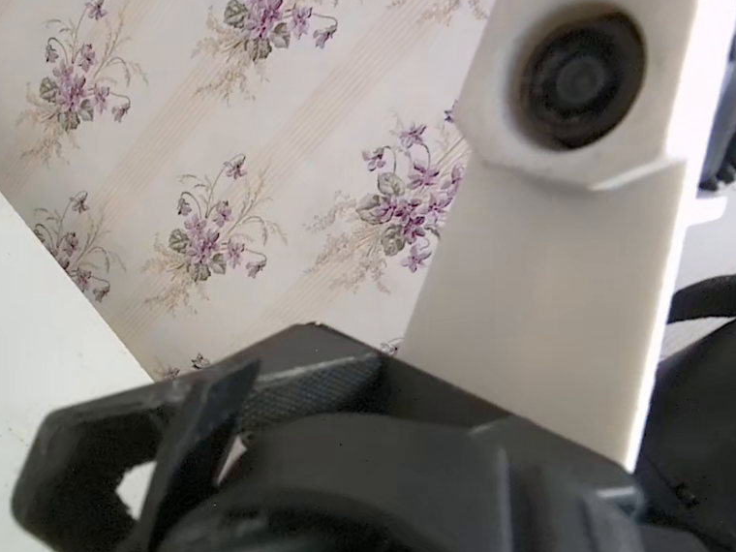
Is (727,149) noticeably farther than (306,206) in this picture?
No

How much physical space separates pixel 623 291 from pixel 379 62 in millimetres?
549

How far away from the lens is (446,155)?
0.66 m

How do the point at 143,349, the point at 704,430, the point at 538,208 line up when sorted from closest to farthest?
the point at 538,208 → the point at 704,430 → the point at 143,349

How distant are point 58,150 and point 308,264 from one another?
0.30 meters

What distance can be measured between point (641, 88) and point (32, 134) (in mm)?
694

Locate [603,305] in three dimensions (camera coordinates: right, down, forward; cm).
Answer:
(3.9, 0.6, 13.3)

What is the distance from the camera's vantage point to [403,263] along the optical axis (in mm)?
674

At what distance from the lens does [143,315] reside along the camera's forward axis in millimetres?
698

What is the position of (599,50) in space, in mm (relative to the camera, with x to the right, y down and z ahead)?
(37, -36, 135)

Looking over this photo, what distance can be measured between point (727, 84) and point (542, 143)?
1.08 inches

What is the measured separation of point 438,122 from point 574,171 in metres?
0.53

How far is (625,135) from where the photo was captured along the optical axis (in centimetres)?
13.2

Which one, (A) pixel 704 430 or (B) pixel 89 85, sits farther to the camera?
(B) pixel 89 85

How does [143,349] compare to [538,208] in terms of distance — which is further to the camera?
[143,349]

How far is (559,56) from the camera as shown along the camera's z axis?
138 millimetres

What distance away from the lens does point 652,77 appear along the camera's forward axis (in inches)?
5.11

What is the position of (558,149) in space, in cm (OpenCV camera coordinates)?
(3.2, -2.1, 13.9)

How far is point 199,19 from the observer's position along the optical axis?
65.0 cm

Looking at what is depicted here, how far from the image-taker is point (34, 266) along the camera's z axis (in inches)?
22.56

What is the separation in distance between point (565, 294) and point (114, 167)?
0.63 m

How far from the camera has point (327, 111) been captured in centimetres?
65.7

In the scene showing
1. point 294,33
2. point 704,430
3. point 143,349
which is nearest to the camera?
point 704,430
